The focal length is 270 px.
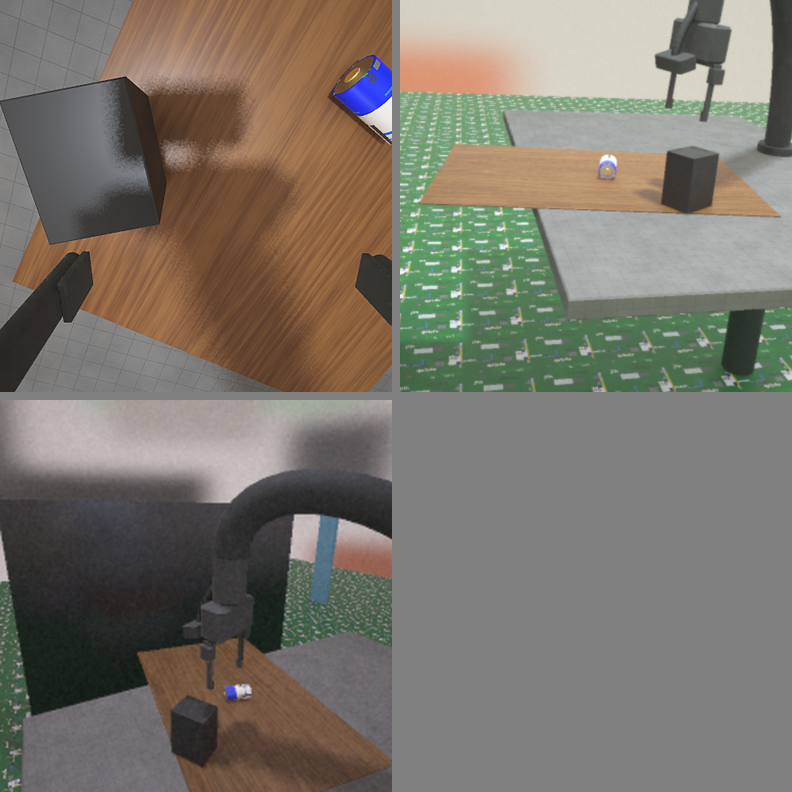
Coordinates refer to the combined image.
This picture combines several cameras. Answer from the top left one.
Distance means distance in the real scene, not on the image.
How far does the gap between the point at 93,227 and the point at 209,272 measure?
0.14m

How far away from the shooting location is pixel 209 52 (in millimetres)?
201

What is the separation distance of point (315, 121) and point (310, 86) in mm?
26

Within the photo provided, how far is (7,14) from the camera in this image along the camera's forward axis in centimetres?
18.8

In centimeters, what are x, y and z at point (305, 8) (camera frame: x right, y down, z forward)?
(7.8, -13.4, 19.8)

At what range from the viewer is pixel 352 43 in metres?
0.21

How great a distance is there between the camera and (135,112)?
0.12 m

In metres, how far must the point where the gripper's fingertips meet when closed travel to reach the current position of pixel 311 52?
0.19

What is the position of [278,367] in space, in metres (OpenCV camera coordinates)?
(0.084, 0.175, 0.283)

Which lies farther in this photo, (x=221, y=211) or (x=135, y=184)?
(x=221, y=211)

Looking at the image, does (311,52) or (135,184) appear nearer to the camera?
(135,184)

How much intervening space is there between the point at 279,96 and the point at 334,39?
0.180 ft

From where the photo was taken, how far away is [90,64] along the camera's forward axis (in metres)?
0.20

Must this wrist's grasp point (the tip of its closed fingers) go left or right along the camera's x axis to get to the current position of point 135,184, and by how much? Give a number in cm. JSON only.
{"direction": "left", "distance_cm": 3.7}

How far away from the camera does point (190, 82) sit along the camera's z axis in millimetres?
206

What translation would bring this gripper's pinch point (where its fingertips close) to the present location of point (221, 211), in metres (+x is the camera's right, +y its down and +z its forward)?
(0.013, -0.009, 0.147)

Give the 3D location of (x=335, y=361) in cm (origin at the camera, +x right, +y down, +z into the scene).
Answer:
(14.4, 17.0, 28.5)

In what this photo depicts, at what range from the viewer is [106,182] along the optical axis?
12.7cm

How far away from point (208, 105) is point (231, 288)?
163 mm

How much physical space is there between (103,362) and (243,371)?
5.56 inches

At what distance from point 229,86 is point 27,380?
1.100 ft

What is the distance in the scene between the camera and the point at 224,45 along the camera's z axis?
20.1 cm

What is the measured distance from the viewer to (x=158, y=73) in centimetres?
20.3
